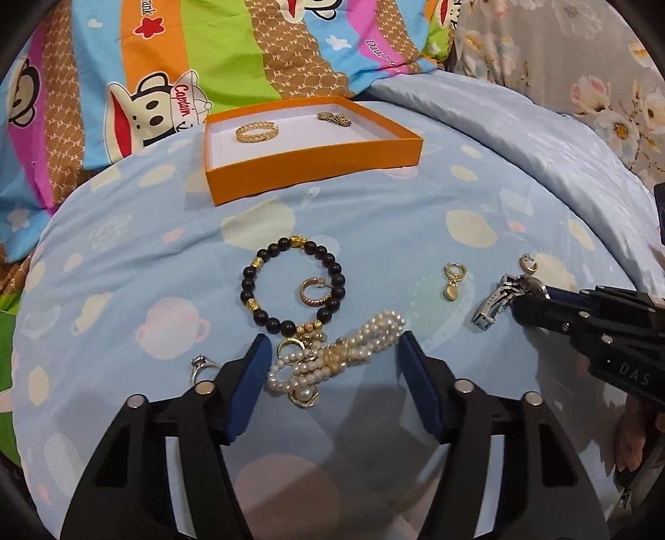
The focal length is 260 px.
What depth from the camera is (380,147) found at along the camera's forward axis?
0.209 m

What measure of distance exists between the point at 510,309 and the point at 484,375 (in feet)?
0.172

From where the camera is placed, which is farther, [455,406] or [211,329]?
[211,329]

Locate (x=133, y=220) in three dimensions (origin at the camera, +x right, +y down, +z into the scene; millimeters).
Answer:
(-183, -45, 179)

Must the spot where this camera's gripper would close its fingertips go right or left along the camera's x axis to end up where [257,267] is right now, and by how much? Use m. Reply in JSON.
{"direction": "left", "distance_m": 0.044}

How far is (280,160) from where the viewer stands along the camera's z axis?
18.3 centimetres

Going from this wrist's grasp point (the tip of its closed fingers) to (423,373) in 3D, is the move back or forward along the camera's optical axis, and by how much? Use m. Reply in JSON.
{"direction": "back", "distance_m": 0.047}

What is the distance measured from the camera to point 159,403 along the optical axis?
6.5 cm

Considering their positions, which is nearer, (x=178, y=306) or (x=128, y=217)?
(x=178, y=306)

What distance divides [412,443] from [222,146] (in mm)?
336

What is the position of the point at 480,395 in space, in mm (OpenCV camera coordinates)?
(48, 41, 65)

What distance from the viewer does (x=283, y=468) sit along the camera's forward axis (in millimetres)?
84

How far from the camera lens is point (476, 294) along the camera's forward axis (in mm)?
143

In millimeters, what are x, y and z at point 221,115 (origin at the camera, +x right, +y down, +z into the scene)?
(-157, -218, 289)

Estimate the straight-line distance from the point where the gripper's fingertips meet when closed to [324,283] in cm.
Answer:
3.1

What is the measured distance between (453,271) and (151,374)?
0.191 meters

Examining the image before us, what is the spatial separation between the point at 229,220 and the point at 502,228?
0.225 metres

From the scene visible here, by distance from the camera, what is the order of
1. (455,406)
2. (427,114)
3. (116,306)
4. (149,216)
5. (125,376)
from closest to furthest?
(455,406), (125,376), (116,306), (149,216), (427,114)

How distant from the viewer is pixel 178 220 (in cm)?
17.8

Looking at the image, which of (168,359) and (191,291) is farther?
(191,291)

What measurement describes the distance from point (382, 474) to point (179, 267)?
0.166 meters

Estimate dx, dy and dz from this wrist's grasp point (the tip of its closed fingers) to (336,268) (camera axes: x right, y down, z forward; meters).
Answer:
(0.003, -0.036, 0.017)

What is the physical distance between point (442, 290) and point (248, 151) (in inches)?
9.52

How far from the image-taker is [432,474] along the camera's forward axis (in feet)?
0.266

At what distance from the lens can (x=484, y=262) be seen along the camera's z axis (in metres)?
0.159

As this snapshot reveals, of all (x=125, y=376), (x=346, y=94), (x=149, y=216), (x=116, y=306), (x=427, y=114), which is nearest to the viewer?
(x=125, y=376)

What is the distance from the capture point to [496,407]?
62mm
